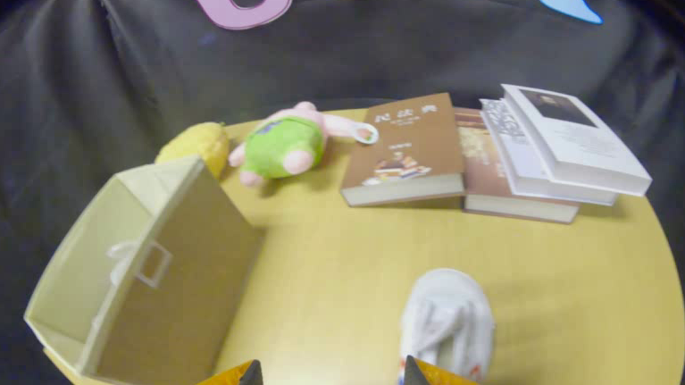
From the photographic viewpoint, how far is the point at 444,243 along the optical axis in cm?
34.1

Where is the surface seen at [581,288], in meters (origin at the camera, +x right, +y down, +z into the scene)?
(0.288, 0.106, 0.244)

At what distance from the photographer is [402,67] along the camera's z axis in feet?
2.284

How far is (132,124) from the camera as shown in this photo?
77.0 centimetres

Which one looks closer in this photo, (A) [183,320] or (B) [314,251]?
(A) [183,320]

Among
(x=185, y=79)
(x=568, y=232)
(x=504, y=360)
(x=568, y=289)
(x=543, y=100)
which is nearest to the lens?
(x=504, y=360)

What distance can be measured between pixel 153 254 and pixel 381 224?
0.279 meters

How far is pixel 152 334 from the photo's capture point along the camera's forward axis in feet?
0.635

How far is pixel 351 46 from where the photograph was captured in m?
0.682

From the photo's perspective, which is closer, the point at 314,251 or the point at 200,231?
the point at 200,231

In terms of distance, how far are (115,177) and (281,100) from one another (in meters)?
0.583

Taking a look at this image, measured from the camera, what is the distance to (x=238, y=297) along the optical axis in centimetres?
33.1

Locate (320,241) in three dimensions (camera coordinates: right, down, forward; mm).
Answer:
(-30, 75, 387)

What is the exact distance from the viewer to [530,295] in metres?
0.258

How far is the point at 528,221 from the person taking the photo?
335 millimetres

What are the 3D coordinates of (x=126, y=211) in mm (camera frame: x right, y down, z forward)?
(-319, 12, 352)

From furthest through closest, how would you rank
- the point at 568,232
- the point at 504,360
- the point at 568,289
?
the point at 568,232, the point at 568,289, the point at 504,360

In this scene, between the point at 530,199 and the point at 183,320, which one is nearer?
the point at 183,320

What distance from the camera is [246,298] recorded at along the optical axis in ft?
1.094

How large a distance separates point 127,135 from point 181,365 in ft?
2.867

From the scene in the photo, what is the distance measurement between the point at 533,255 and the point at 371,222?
0.723 feet

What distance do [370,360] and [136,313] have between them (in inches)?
9.16

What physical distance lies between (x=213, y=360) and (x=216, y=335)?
0.119ft
